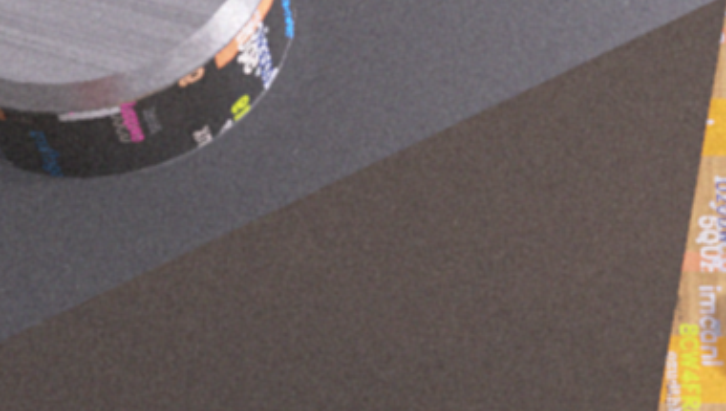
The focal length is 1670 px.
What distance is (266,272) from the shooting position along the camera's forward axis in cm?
37.9

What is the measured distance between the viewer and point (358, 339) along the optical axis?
42.9 centimetres

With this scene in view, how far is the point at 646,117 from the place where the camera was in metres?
0.41

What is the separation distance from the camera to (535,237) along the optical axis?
1.413 feet

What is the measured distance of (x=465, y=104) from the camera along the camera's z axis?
0.37m

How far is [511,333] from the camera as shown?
473mm
